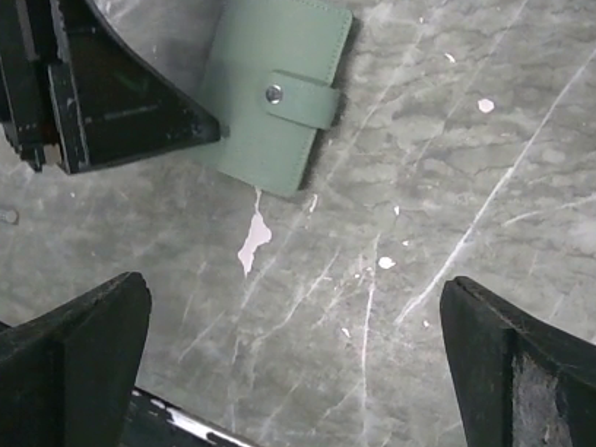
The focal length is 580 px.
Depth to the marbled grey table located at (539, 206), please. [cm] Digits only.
26.8
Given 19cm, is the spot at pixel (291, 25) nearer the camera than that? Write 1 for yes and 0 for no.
0
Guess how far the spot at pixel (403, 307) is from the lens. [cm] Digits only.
30.4
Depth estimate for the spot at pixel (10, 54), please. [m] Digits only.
0.237
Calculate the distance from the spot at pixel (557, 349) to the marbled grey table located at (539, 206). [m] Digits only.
0.195
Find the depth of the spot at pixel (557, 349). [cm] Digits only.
8.9
